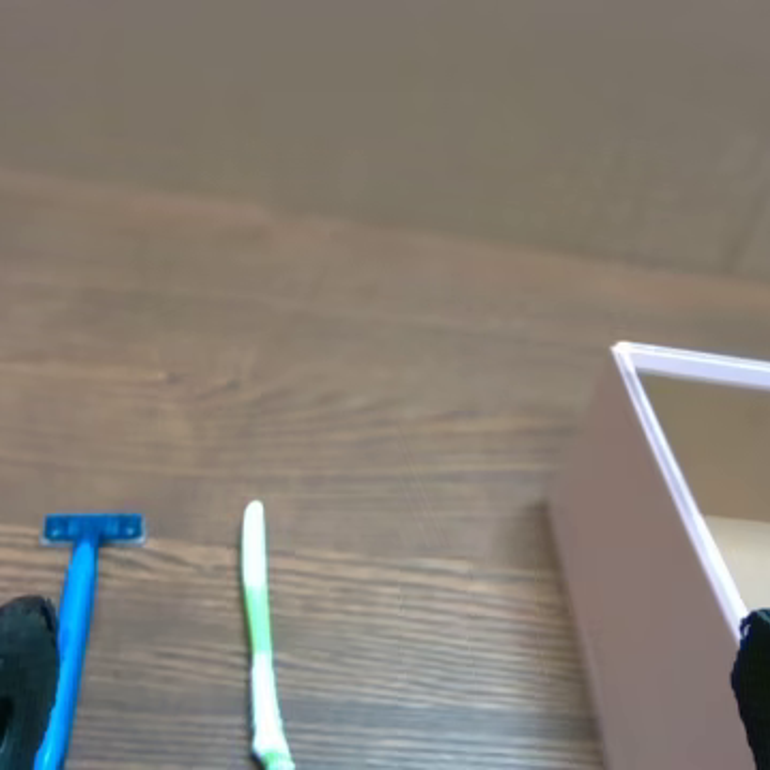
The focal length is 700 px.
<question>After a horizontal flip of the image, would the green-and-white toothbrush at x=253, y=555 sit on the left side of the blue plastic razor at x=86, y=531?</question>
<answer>yes</answer>
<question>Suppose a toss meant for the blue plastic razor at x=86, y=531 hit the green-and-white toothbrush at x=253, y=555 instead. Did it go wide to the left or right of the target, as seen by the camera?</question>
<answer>right</answer>
